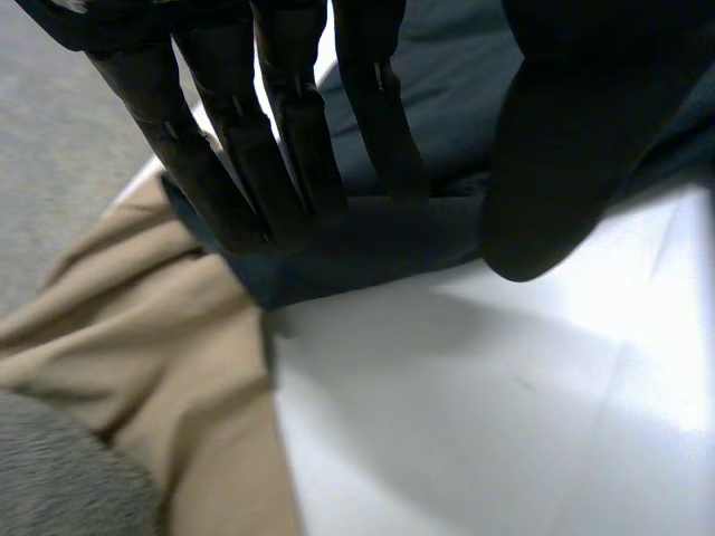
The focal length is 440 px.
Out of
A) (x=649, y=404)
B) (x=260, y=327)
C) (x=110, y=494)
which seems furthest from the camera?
(x=260, y=327)

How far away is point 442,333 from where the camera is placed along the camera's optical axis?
6.51 inches

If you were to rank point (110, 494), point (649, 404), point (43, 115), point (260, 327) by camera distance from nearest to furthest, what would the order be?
point (649, 404), point (110, 494), point (260, 327), point (43, 115)

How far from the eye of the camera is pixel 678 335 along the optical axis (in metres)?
0.131

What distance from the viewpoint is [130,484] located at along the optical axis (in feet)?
0.542

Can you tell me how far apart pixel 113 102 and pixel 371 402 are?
0.499 metres

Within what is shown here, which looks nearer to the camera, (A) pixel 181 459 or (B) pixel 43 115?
(A) pixel 181 459

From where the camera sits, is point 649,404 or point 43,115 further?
point 43,115

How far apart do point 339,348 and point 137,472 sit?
9.2 cm

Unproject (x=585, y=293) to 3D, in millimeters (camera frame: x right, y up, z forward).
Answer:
(78, -7, 149)

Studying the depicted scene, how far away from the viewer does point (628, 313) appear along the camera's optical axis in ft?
0.459

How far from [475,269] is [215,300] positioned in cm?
12.8

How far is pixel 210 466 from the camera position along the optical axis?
0.585 feet

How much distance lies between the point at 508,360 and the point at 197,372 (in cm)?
13.2

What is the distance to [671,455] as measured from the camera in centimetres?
11.6

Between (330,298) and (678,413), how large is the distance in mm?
133

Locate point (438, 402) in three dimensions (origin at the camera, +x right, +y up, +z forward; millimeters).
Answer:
(28, -46, 153)

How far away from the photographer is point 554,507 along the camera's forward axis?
4.70 inches

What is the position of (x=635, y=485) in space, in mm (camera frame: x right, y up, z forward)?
(73, -57, 115)

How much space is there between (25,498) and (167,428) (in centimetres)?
4.9

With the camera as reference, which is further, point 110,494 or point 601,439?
point 110,494

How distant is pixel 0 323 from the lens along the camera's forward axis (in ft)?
0.824

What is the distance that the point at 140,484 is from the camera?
168 millimetres
